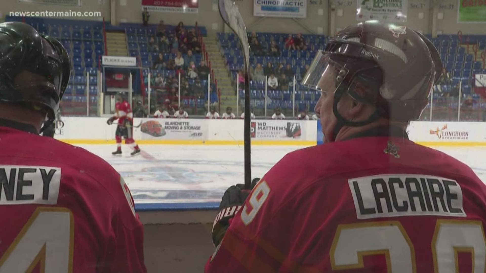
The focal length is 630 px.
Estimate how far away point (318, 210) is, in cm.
145.8
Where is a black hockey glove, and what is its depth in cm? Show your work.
Position in the image: (229, 209)
Edge pixels: (213, 243), (254, 178)
Size in the image = sqrt((254 - 213)^2 + (243 - 178)^2) = 77 px
True size ≈ 22.5 cm
Distance from the camera = focal length * true size / size in the image = 630 * 22.5 / 77 = 184.1 cm
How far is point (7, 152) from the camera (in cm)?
149.1
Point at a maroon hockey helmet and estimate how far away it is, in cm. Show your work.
Position in the image: (378, 69)
Edge pixels: (311, 63), (440, 76)
Size in the image = sqrt((440 - 311)^2 + (76 - 63)^2) = 130 px
True size ≈ 32.8 cm
Distance from the camera = focal length * true size / size in the image = 630 * 32.8 / 130 = 159.0 cm
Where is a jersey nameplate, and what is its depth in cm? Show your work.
Position in the image: (406, 196)
Edge pixels: (351, 193), (461, 197)
Size in the image = sqrt((461 - 351)^2 + (197 - 193)^2) = 110 px
True size ≈ 25.8 cm
Distance from the camera = focal length * true size / size in the image = 630 * 25.8 / 110 = 147.8 cm
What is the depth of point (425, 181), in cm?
149.1
